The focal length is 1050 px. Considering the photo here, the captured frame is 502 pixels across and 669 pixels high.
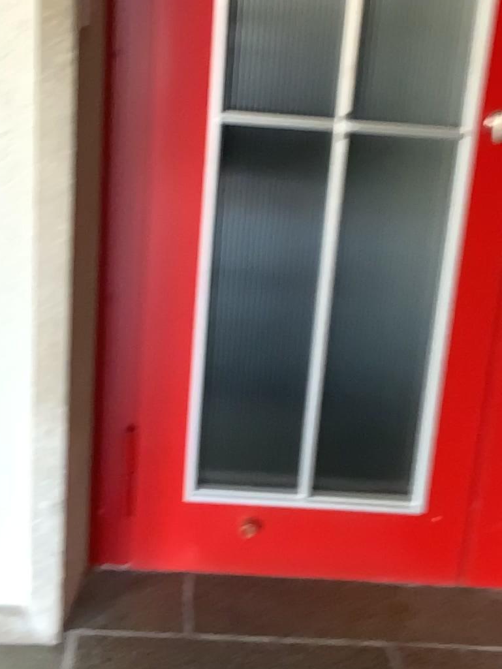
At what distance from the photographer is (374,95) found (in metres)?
2.14

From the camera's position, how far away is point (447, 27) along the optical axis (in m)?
2.10

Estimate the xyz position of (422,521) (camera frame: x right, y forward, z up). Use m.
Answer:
(0.40, 2.47, -0.43)

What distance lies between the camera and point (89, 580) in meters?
2.39

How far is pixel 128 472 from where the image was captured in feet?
7.85

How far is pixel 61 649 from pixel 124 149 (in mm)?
1029

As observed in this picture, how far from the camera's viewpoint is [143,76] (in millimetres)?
2099

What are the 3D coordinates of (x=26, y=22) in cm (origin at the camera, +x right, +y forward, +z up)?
(-39, 181, 54)

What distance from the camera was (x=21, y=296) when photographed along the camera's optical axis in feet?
6.49

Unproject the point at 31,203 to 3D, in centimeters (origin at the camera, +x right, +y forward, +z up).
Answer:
(-40, 191, 24)

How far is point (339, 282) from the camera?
2253 millimetres

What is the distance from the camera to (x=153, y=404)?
2.34 metres

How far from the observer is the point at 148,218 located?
7.23 ft
